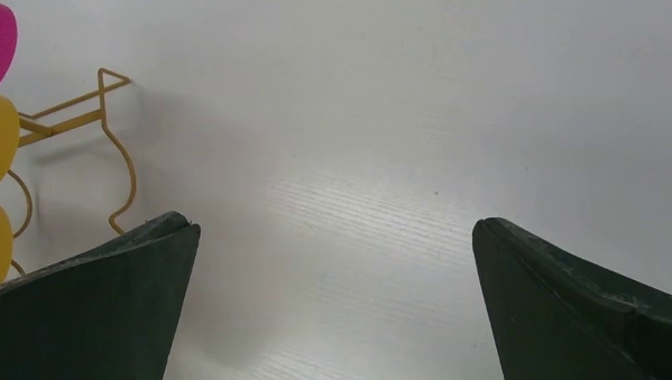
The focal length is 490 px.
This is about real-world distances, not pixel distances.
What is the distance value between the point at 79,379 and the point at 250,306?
0.385 meters

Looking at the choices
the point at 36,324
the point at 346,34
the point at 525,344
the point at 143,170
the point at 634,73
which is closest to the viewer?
the point at 36,324

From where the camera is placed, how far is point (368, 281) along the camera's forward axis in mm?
431

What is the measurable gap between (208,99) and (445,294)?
314mm

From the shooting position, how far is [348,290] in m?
0.436

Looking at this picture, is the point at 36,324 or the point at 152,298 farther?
the point at 152,298

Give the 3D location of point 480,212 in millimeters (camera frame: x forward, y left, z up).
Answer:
(411, -123, -19)

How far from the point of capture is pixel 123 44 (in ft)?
1.863

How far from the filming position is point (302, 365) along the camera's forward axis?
0.437 meters

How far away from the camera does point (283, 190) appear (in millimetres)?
471

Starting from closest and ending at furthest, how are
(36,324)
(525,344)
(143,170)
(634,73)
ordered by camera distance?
(36,324) < (525,344) < (634,73) < (143,170)

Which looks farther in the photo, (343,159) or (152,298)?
(343,159)

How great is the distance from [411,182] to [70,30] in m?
0.478

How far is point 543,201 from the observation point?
0.397 metres

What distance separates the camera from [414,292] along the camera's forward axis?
1.369ft

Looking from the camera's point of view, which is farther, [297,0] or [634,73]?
[297,0]

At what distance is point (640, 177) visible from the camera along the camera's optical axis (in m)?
0.377

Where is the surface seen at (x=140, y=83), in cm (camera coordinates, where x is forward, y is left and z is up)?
(54.9, 22.3, 12.2)

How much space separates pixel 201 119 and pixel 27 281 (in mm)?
444

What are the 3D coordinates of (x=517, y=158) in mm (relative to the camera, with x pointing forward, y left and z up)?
(408, -155, 27)

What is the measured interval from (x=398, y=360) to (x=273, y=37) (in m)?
0.339

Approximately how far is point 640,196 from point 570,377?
0.347 metres

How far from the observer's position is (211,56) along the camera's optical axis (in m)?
0.525
